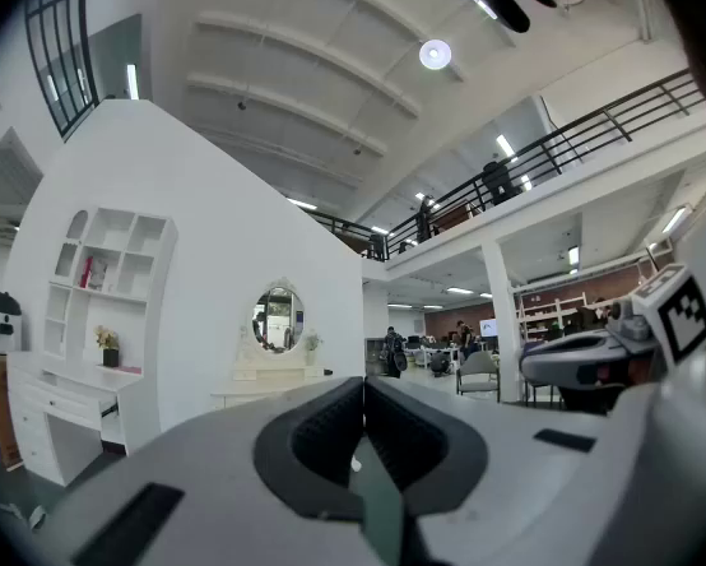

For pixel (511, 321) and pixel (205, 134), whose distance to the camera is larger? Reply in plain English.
That would be pixel (205, 134).
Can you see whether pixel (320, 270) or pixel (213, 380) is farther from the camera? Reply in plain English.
It's pixel (320, 270).
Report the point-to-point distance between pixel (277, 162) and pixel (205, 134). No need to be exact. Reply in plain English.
They're about 2.2 meters apart.
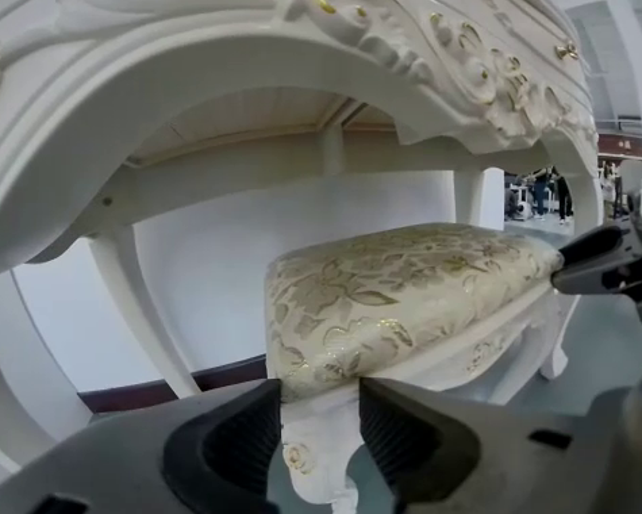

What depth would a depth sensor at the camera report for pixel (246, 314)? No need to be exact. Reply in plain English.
Looks like 0.5 meters.
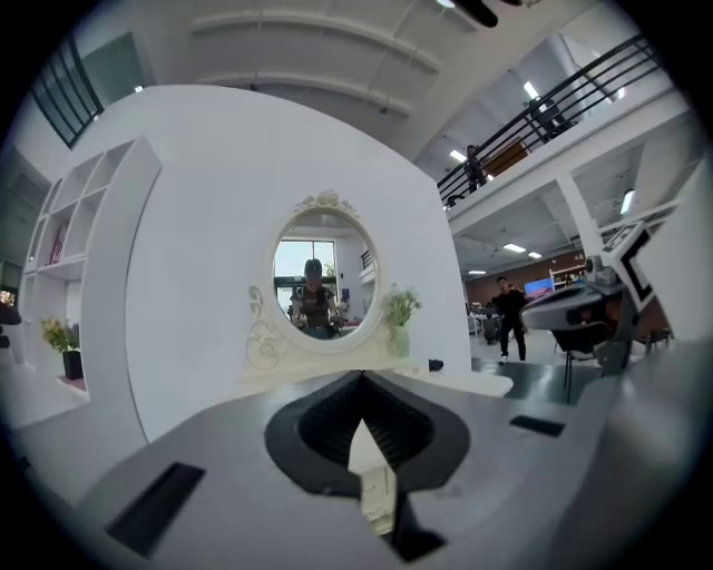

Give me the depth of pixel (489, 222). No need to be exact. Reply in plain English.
It's roughly 2.6 meters from the lens.
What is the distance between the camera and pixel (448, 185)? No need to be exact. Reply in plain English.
I'd estimate 3.1 meters.
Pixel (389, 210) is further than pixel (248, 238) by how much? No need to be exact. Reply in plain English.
Depth difference is 0.3 meters.
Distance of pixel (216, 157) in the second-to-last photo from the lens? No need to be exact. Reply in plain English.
Somewhere near 0.3 meters.
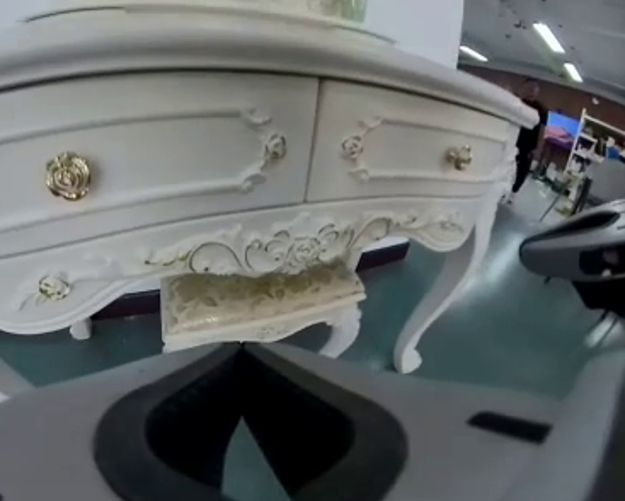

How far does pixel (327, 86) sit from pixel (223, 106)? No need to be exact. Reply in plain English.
Estimated: 0.1 meters.
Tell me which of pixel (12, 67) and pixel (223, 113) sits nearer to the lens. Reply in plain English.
Pixel (12, 67) is closer.
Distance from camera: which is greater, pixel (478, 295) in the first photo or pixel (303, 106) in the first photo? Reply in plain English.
It's pixel (478, 295) in the first photo.
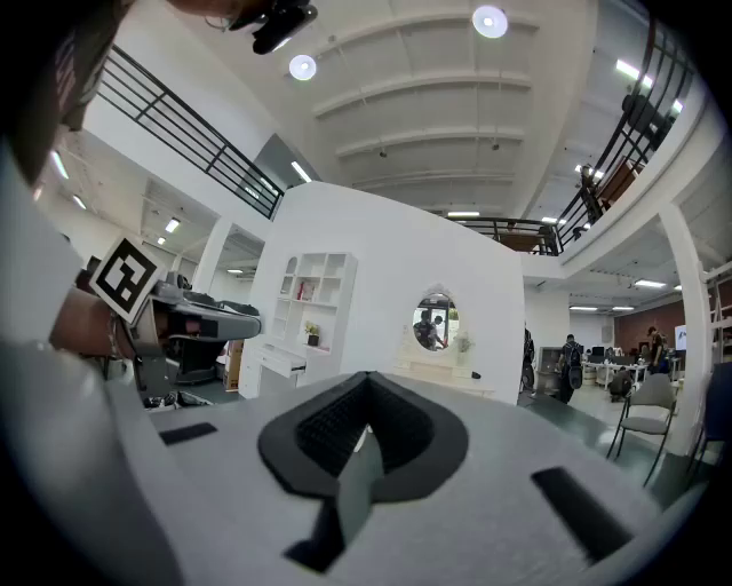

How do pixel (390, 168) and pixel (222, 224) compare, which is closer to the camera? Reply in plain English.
The nearer one is pixel (222, 224).
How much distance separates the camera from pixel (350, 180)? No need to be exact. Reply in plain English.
Depth: 5.6 meters.
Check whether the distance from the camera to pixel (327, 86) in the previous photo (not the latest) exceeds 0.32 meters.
No
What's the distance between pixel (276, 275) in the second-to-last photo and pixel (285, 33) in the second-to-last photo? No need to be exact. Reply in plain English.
Roughly 0.4 meters.
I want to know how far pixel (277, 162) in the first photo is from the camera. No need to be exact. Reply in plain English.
Its depth is about 5.0 meters.
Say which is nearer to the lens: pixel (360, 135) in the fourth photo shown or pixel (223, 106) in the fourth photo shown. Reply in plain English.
Pixel (223, 106) in the fourth photo shown sits closer.
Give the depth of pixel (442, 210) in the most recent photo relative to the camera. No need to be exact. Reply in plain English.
About 5.6 meters from the camera.
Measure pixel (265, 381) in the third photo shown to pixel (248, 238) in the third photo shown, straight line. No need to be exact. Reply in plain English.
Close to 0.6 meters.
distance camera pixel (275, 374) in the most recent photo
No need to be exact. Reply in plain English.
About 1.6 meters.
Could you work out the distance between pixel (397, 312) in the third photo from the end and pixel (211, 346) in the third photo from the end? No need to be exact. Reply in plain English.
It's about 0.7 meters.
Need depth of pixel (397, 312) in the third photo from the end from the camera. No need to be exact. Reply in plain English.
About 0.7 meters.
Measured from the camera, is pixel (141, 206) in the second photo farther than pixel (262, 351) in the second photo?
No
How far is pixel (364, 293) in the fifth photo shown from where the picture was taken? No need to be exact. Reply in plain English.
Somewhere near 2.0 meters.
